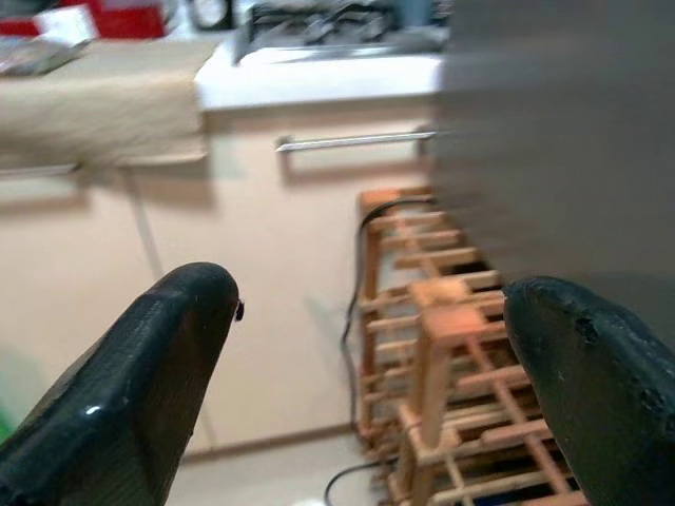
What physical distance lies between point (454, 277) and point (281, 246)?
233 mm

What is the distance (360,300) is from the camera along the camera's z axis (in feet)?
2.021

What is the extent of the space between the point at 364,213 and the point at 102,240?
316mm

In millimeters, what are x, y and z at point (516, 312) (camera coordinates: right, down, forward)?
(42, 15, 99)

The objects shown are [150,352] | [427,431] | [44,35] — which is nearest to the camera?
[150,352]

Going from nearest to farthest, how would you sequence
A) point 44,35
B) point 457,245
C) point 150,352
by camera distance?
point 150,352, point 457,245, point 44,35

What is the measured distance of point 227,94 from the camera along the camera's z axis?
43.1 centimetres

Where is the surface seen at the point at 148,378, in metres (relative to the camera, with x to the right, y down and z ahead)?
(-0.027, 0.019, 0.062)

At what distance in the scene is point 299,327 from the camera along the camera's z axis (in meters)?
0.638

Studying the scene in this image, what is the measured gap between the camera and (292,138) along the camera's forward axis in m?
0.476

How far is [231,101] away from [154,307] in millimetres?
401

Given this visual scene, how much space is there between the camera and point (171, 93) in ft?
1.371

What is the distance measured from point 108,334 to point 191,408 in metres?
0.023

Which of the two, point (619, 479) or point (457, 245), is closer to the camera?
point (619, 479)

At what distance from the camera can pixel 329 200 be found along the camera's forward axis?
52.6 cm

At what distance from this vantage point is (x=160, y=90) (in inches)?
16.48

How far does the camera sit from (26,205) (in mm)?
463

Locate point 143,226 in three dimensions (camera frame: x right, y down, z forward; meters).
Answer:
(-0.227, -0.025, 0.503)

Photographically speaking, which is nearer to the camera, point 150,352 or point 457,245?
point 150,352

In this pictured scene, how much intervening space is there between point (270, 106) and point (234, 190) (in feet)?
0.347

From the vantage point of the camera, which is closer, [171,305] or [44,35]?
[171,305]

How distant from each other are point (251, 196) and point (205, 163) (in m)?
0.064

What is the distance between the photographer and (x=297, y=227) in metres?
0.539
